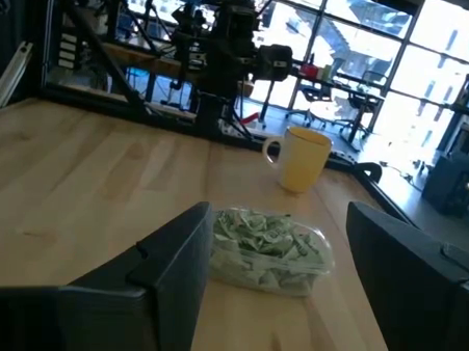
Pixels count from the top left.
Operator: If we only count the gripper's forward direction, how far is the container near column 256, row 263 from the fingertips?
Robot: Approx. 0.179 m
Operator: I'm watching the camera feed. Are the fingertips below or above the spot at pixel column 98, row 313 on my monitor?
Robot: Above
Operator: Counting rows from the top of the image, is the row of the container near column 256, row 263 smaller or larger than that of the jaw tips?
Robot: Larger
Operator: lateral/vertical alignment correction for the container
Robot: 0.011 m left / 0.152 m down
